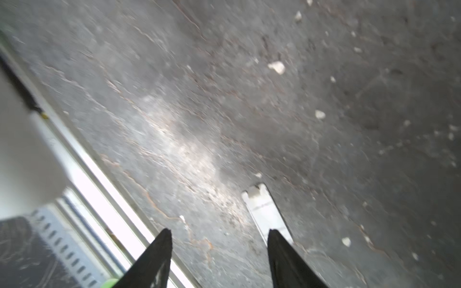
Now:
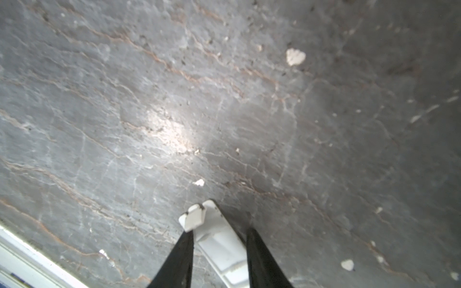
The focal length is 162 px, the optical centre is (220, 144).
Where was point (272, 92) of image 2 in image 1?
[306, 129]
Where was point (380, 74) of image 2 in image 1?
[362, 127]
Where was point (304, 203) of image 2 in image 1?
[320, 195]
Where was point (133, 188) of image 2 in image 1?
[216, 174]
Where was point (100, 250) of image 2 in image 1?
[180, 216]
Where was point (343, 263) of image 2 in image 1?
[343, 240]
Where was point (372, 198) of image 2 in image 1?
[360, 196]
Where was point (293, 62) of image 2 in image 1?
[318, 116]
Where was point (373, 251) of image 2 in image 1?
[362, 232]
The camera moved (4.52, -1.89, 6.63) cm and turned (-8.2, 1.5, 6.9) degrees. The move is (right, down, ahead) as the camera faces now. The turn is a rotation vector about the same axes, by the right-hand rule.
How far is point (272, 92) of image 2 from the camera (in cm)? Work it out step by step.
In image 1: (306, 129)
Lens distortion: small
Corrected for the turn = (306, 129) rotated by (8.2, -1.5, -6.9) degrees = (299, 95)
Parallax in x = 299 - 272 = 27 px
Pixels from centre = 299 - 220 = 79 px
Depth = (focal length * move right - pixels from centre * move ahead) / parallax = (162 * 4.52 - 79 * 6.63) / 27 = (732.24 - 523.77) / 27 = 208.47 / 27 = 7.7 cm
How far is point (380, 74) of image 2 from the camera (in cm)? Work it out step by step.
In image 1: (362, 127)
Lens distortion: small
Corrected for the turn = (362, 127) rotated by (8.2, -1.5, -6.9) degrees = (355, 87)
Parallax in x = 355 - 380 = -25 px
Pixels from centre = 355 - 220 = 135 px
Depth = (focal length * move right - pixels from centre * move ahead) / parallax = (162 * 4.52 - 135 * 6.63) / (-25) = (732.24 - 895.05) / (-25) = -162.81 / (-25) = 6.5 cm
